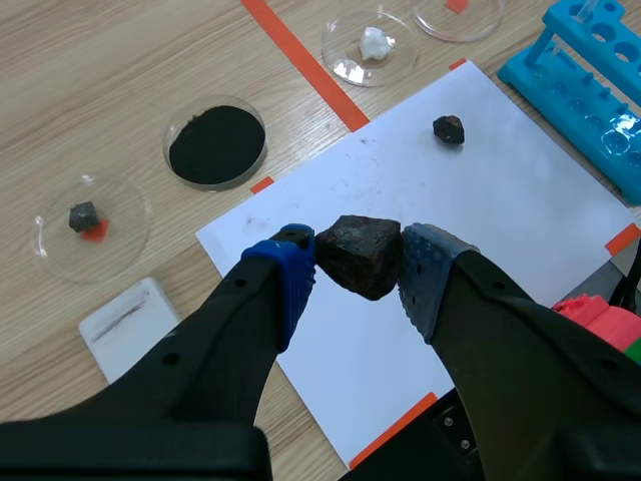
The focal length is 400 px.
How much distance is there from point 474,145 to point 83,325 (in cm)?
34.1

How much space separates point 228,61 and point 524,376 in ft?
1.240

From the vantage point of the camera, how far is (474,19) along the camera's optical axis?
386 mm

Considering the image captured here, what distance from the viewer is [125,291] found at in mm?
288

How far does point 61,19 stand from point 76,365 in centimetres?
34.3

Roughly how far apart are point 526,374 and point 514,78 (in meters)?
0.343

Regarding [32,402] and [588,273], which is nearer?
[32,402]

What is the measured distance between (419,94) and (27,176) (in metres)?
0.352

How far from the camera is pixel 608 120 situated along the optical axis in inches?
13.06

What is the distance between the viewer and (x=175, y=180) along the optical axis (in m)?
0.332

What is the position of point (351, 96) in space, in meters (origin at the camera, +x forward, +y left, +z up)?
(0.358, -0.024, 0.138)

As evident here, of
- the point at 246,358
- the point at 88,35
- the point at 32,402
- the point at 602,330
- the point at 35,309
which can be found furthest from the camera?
the point at 88,35

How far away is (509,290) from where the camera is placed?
0.326ft

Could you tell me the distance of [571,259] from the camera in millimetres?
308

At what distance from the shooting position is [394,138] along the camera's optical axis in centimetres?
34.4

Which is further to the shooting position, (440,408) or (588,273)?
(588,273)

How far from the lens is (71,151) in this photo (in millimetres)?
344

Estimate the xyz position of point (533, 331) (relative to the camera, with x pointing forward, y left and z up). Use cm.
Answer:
(8.2, -4.4, -1.7)

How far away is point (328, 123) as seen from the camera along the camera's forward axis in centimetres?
35.0

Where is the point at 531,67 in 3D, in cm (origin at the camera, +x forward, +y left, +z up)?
(34.8, -18.5, 16.1)

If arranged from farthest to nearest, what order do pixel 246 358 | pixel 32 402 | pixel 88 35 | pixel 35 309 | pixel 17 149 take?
pixel 88 35, pixel 17 149, pixel 35 309, pixel 32 402, pixel 246 358

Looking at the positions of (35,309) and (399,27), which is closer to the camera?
(35,309)

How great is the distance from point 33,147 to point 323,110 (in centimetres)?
25.9
